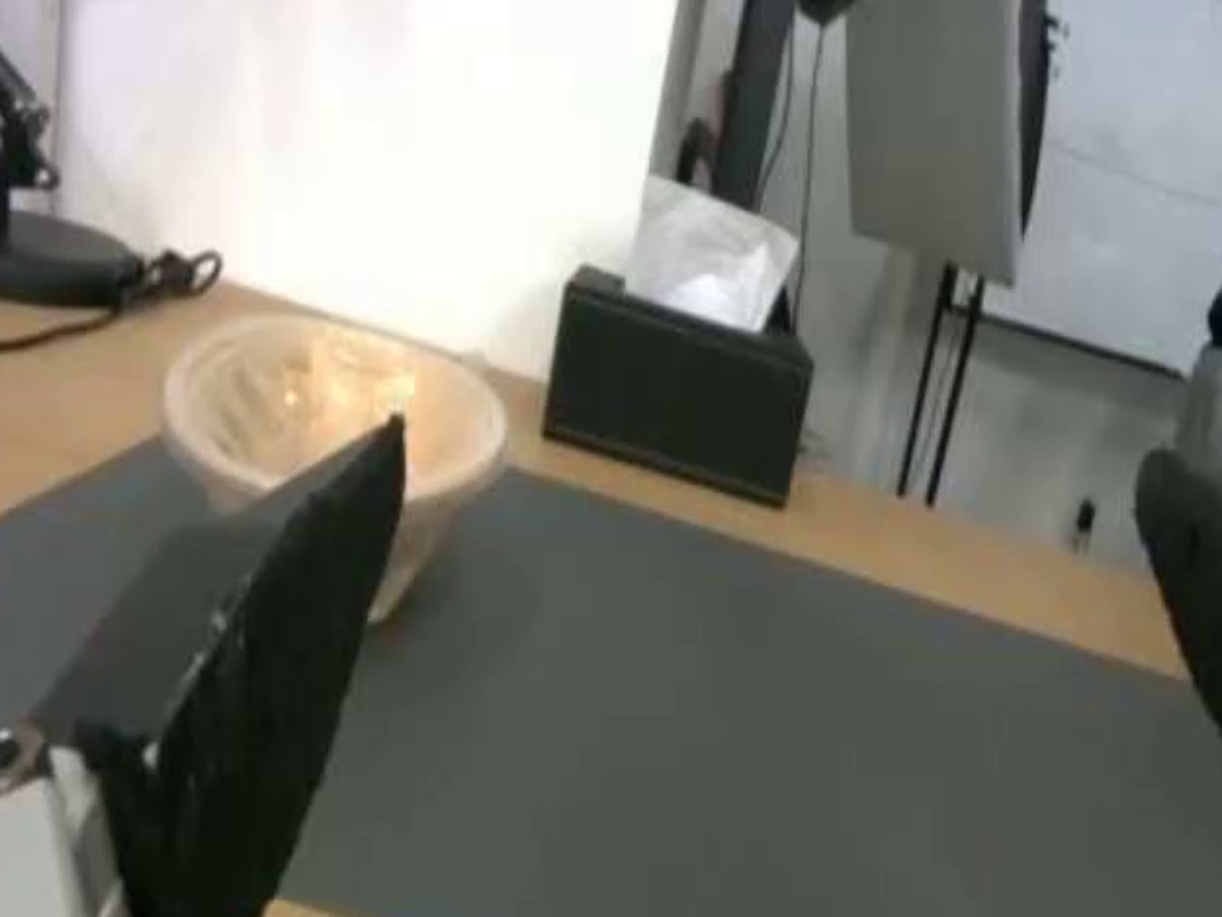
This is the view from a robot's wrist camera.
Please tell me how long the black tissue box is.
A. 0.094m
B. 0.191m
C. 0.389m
B. 0.191m
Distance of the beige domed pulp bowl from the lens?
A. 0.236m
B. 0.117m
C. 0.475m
C. 0.475m
